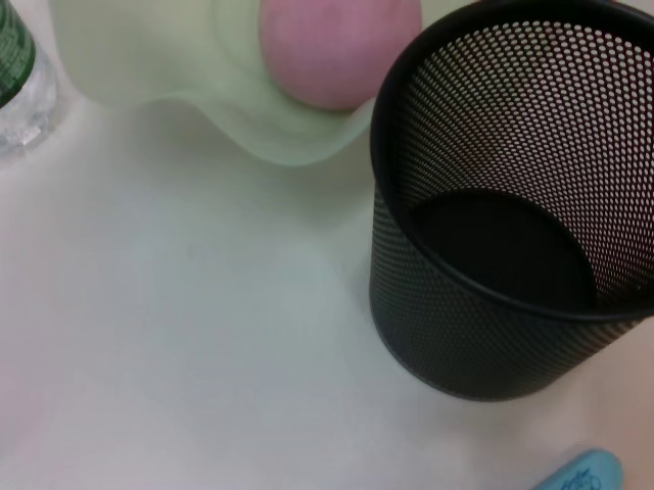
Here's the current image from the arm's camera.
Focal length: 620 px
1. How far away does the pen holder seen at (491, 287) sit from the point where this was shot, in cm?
The pen holder seen at (491, 287) has a depth from the camera of 12.4 centimeters.
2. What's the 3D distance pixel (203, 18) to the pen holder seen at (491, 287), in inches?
Measured in 3D, the distance from pixel (203, 18) to the pen holder seen at (491, 287) is 8.5 inches.
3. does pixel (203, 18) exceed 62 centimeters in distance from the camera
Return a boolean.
false
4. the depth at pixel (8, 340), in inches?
The camera is separated from pixel (8, 340) by 9.1 inches.
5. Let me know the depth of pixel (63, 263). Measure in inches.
Along the camera's viewing axis, pixel (63, 263) is 9.5 inches out.
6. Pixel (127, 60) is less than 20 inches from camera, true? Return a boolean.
true
